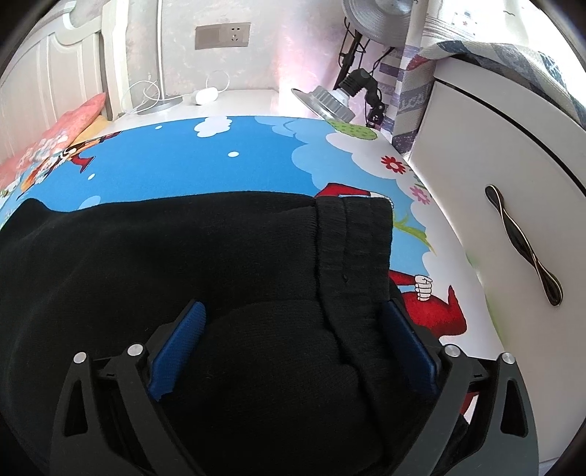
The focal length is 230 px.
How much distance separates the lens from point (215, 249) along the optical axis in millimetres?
121

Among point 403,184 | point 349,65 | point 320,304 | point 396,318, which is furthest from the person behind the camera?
point 349,65

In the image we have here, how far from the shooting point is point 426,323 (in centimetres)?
13.3

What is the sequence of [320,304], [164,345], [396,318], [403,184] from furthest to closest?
1. [403,184]
2. [320,304]
3. [396,318]
4. [164,345]

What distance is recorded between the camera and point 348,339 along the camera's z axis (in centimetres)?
9.9

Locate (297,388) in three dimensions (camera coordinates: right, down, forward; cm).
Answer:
(0.1, 6.1, 8.1)

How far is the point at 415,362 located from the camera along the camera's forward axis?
67 mm

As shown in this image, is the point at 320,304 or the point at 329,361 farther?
the point at 320,304

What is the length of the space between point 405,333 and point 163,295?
0.124m

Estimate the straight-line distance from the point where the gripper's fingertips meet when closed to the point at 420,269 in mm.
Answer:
108

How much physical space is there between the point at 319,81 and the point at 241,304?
0.766 m

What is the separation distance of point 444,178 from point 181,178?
0.977 ft

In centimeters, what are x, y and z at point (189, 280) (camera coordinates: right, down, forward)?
(-5.9, 2.1, 11.6)

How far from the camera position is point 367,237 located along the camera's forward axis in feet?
0.387

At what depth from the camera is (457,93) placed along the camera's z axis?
0.163m

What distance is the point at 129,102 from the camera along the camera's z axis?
529 millimetres

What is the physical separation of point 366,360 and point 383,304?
3.1 cm

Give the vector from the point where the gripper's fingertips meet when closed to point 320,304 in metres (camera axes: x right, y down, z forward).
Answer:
(0.012, -0.005, -0.016)

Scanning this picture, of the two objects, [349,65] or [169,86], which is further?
[169,86]

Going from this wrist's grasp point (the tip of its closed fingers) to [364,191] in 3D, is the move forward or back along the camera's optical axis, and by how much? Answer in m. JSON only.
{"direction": "forward", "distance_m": 0.093}

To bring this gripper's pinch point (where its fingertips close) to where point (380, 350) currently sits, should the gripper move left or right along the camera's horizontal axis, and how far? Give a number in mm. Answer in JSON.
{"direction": "right", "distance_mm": 40}

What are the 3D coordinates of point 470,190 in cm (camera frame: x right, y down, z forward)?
(18.3, -5.5, 17.9)

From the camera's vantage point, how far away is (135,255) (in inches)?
4.55

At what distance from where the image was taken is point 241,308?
0.110m

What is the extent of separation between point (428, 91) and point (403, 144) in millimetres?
98

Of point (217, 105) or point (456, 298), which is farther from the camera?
point (217, 105)

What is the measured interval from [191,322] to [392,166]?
285 millimetres
